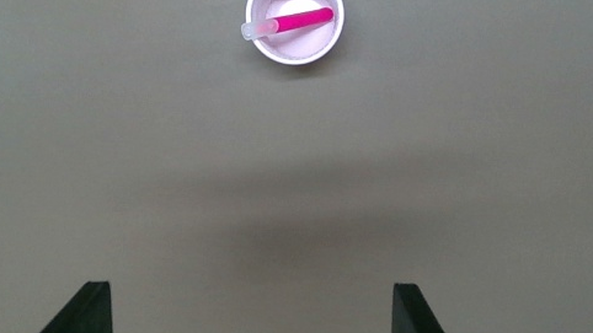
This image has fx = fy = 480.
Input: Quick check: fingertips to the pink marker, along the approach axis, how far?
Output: Along the tool axis, the pink marker sits beyond the tool tip by 28.1 cm.
